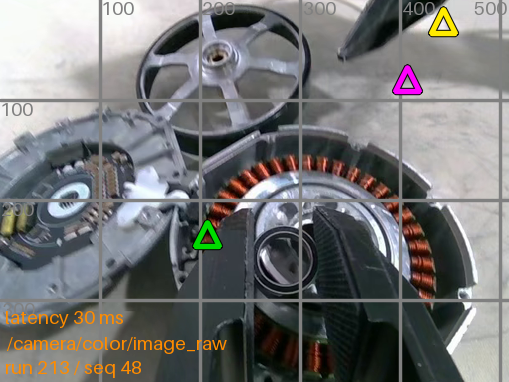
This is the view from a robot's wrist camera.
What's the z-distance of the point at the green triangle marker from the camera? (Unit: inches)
4.2 inches
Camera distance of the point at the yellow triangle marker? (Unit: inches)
9.6 inches
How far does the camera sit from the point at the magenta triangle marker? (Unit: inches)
7.8 inches
